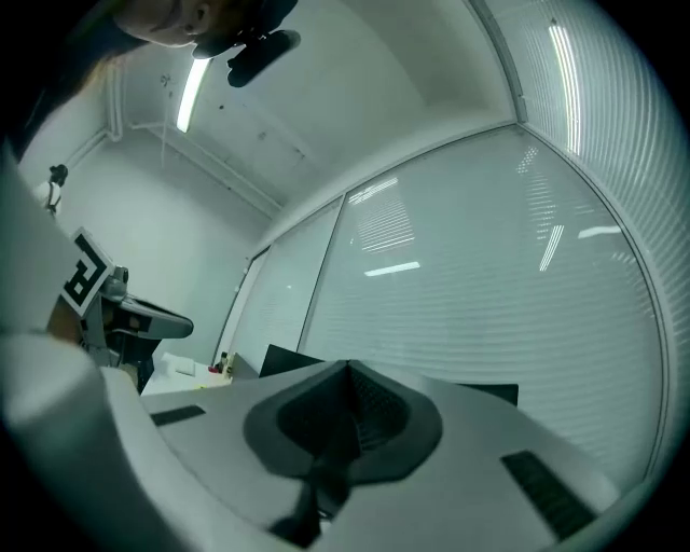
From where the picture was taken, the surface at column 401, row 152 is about 97 cm away.
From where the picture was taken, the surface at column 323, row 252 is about 100 cm away.
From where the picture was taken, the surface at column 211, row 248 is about 220 cm away.
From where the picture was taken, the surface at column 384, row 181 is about 97 cm away.
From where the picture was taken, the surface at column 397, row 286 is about 56 cm away.
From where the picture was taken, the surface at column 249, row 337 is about 119 cm away.
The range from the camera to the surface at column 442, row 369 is 35 cm.
